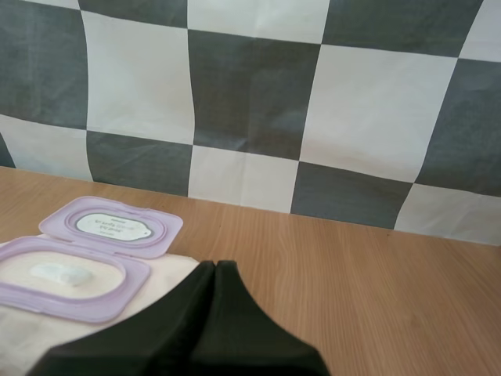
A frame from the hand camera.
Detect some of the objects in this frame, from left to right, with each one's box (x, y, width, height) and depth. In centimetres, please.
- checkered cloth: [0, 0, 501, 244], 37.1 cm
- wet wipes pack: [0, 197, 182, 126], 21.3 cm

